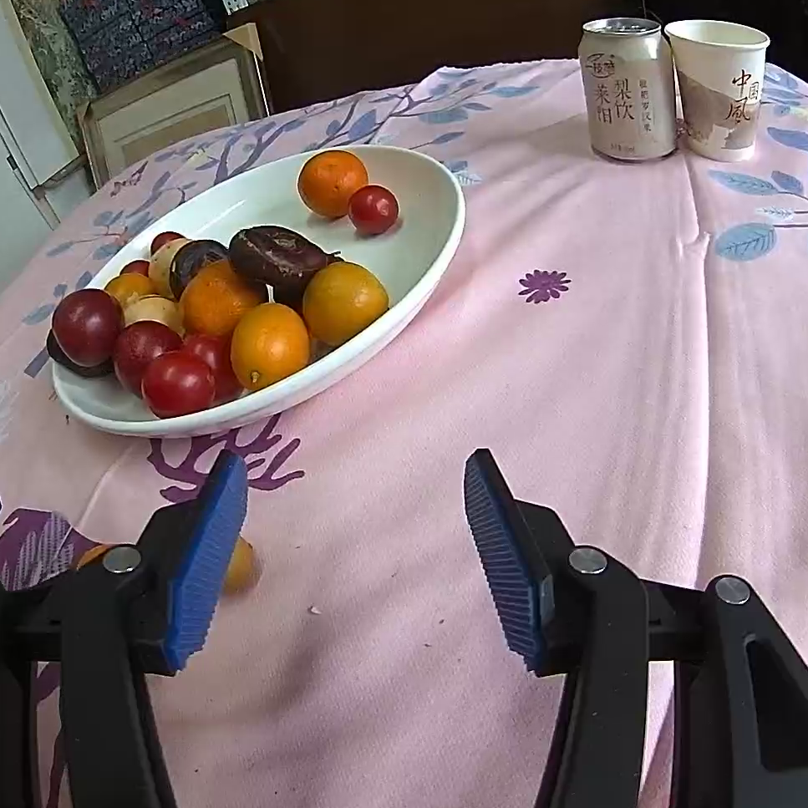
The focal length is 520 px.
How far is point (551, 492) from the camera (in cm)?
16.1
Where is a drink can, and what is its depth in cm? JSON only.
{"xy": [626, 53], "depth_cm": 24.7}
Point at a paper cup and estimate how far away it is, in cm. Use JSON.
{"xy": [719, 58], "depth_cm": 21.3}
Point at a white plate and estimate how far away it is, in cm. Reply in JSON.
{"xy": [412, 254], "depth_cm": 27.3}
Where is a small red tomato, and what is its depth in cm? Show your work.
Location: (175, 386)
Opposite edges: (170, 351), (184, 414)
Apparent span = √((184 − 170)² + (414 − 351)²) = 65 px
Physical span ≈ 2.6 cm
Depth = focal length × physical span / apparent span = 520 × 2.6 / 65 = 20.8 cm
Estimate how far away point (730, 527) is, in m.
0.123
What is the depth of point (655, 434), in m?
0.160
